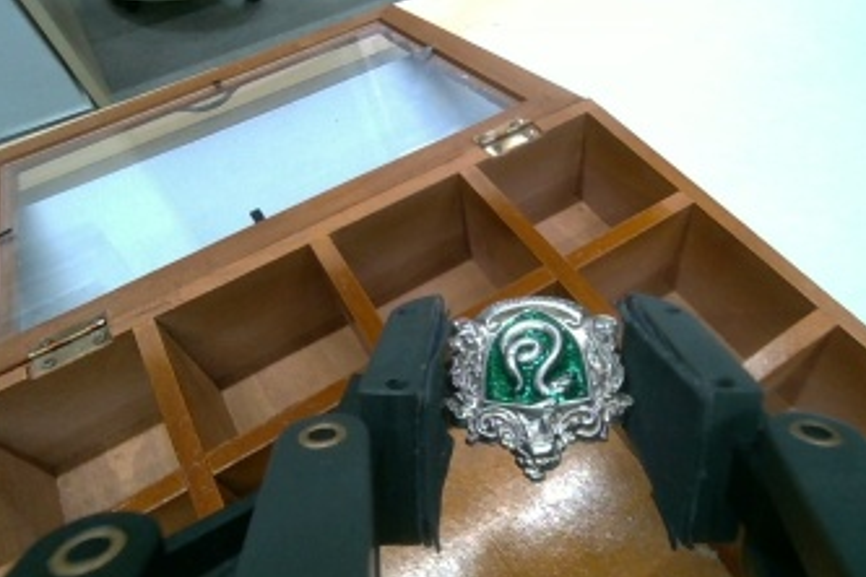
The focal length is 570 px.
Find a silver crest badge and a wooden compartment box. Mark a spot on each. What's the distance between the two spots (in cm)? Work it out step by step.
Silver crest badge: pixel (537, 375), depth ≈ 8.6 cm
Wooden compartment box: pixel (170, 388), depth ≈ 17.1 cm
Offset across the image ≈ 10.3 cm
Depth offset = 17.1 - 8.6 = 8.5 cm
Distance = √(offset across the image² + depth offset²) = √(10.3² + 8.5²) = 13.4 cm
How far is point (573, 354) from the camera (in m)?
0.09
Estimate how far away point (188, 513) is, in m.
0.16
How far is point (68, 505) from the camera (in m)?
0.20
